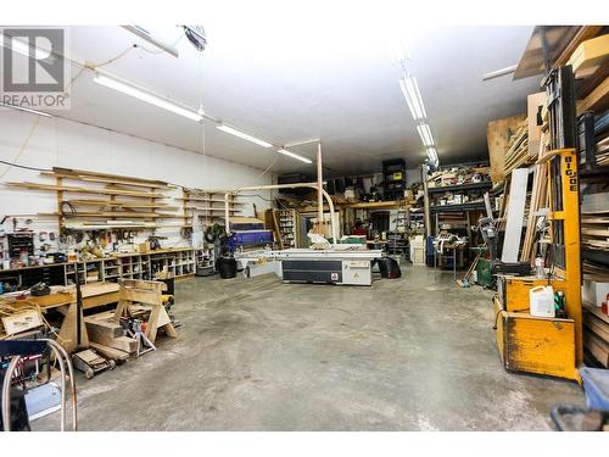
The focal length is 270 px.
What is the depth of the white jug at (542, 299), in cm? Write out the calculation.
Edge pixels: (542, 285), (542, 317)
Actual span ≈ 26.6 cm
Span in the image = 317 - 285 = 32 px
Distance = focal length × actual span / span in the image = 270 × 26.6 / 32 = 224.4 cm
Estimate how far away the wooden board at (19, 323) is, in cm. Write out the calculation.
Edge pixels: (3, 327), (42, 315)
Actual span ≈ 37.2 cm
Span in the image = √((42 - 3)² + (327 - 315)²) = 41 px
Distance = focal length × actual span / span in the image = 270 × 37.2 / 41 = 245.0 cm
